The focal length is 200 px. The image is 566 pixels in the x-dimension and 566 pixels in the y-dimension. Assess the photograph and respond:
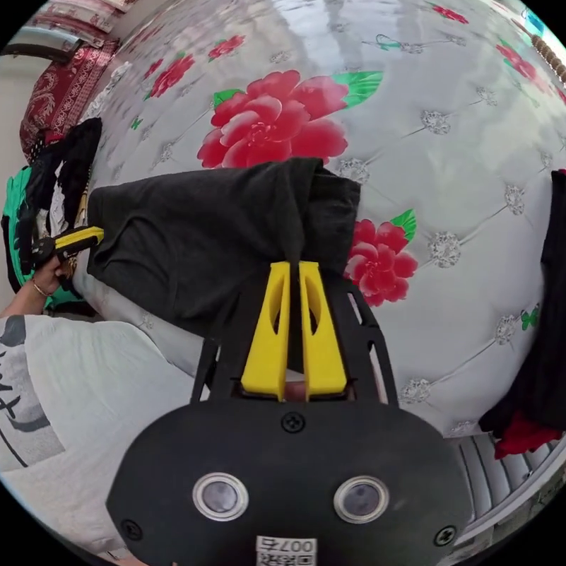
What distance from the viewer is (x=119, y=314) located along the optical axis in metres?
0.33

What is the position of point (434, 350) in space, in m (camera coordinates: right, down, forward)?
(0.150, 0.070, 0.157)

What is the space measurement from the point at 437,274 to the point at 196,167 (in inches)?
12.66

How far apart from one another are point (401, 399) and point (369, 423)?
0.607 feet

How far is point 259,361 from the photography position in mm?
68

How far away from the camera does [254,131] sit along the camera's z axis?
20.2cm

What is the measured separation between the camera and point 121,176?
31.4cm

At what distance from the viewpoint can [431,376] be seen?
0.519 ft

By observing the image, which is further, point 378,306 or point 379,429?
point 378,306

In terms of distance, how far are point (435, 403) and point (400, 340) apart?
9.7 cm

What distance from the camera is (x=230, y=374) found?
64 mm

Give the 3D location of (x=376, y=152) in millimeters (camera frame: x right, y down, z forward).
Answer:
(94, -129, 158)

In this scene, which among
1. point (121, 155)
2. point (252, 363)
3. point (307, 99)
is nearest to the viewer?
point (252, 363)

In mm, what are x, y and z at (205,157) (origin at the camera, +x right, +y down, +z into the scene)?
(-108, -172, 230)

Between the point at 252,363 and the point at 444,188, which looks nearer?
the point at 252,363

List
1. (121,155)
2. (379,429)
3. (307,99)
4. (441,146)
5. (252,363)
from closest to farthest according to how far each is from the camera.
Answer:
(379,429) → (252,363) → (441,146) → (307,99) → (121,155)

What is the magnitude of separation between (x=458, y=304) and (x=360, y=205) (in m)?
0.14

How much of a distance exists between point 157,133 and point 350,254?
0.41 m

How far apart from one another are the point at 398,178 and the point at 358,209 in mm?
53

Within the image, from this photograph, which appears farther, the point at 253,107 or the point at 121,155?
the point at 121,155

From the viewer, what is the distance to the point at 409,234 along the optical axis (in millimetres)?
158

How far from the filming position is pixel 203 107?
0.743 feet

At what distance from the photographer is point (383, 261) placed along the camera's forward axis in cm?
17.0
